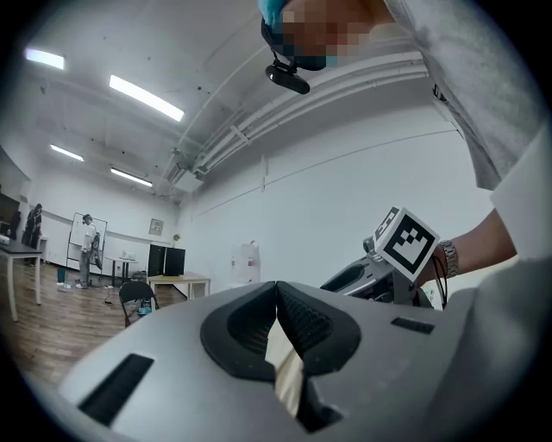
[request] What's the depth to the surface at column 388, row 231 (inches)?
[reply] 4.9 in
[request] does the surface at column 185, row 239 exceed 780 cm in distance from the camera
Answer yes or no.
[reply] no
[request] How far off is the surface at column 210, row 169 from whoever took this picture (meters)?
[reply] 2.315 m
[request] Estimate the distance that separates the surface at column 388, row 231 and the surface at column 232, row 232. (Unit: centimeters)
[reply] 206.6 cm
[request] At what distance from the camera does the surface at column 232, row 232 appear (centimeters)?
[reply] 201.4 cm
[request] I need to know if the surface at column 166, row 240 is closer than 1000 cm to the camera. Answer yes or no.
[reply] yes
